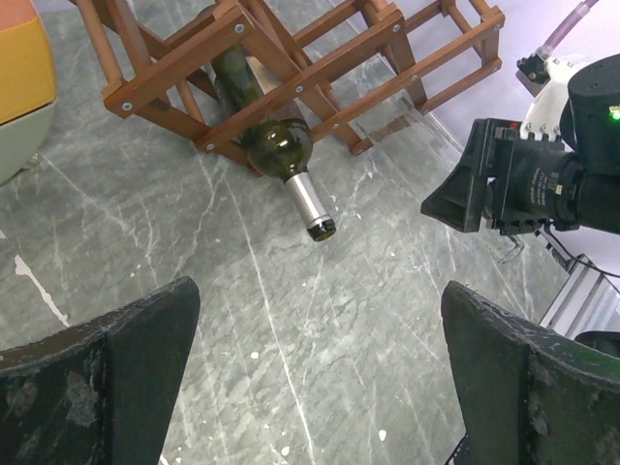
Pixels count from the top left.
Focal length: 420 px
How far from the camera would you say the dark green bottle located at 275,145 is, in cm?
43.4 centimetres

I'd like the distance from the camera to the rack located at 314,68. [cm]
38.5 centimetres

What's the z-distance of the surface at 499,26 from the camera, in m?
0.445 metres

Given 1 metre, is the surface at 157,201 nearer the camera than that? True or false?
true

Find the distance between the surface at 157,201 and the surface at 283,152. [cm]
15.0 centimetres

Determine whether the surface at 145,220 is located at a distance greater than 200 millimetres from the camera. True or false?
true

